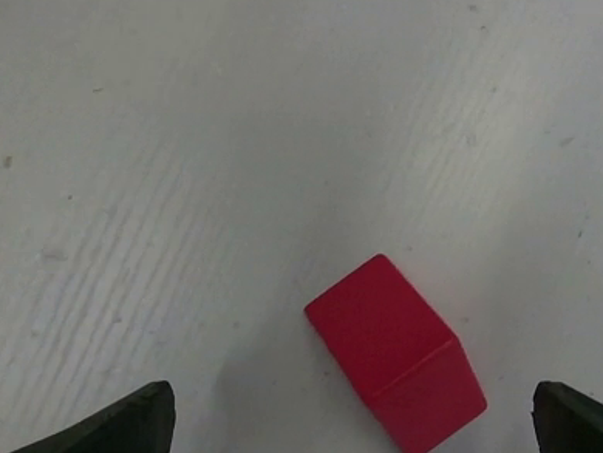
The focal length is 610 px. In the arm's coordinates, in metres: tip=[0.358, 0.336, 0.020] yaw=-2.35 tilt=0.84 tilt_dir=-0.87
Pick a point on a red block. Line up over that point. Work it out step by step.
Red block: pixel (398, 356)
Where the gripper would land: (355, 374)
Offset right in the image ≈ 0.011 m
Offset up in the image ≈ 0.004 m
Image right, in the arm's axes = (cos(yaw), sin(yaw)) = (cos(-2.35), sin(-2.35)) = (-0.703, -0.711)
Image up, in the arm's axes = (-sin(yaw), cos(yaw)) = (0.711, -0.703)
Move = offset right * image right + offset up * image up = 0.011 * (-0.703, -0.711) + 0.004 * (0.711, -0.703) = (-0.005, -0.011) m
Target = tip + move = (0.358, 0.336) + (-0.005, -0.011) = (0.353, 0.325) m
Length of the move = sqrt((-0.005)^2 + (-0.011)^2) = 0.012 m
Lined up before moving (within 0.02 m)? 0.012 < 0.02, so yes
